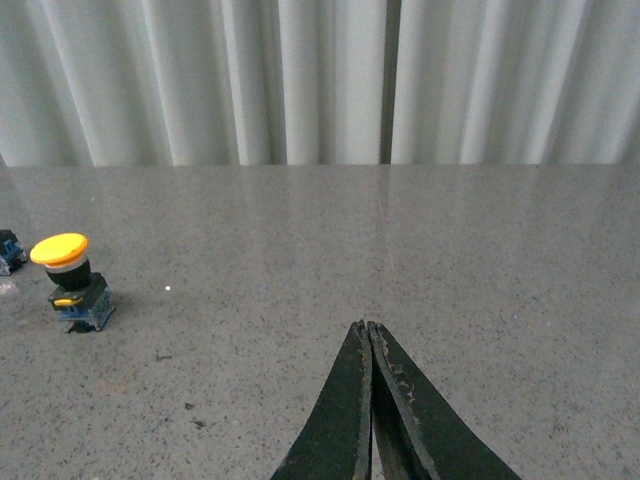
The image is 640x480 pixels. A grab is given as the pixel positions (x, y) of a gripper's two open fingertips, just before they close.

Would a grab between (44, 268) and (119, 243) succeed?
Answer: No

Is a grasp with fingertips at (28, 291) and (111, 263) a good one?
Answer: Yes

